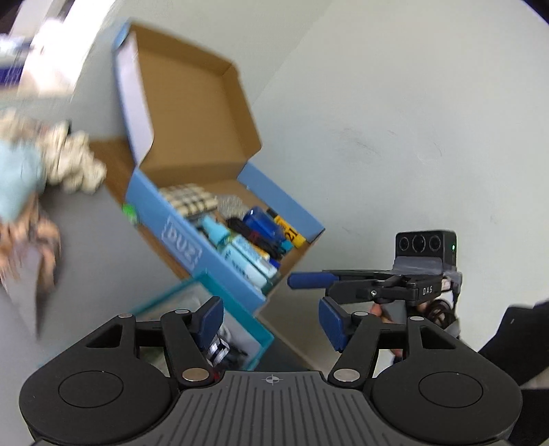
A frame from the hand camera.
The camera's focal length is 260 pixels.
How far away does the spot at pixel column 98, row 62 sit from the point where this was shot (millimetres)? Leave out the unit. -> 272
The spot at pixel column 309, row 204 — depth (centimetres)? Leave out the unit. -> 79.1
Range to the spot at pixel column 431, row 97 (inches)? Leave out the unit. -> 21.8
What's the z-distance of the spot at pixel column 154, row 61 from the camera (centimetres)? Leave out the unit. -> 34.2
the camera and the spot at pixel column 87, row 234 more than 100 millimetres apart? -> yes
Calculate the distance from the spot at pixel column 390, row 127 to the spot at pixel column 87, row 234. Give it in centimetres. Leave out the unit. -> 74.4
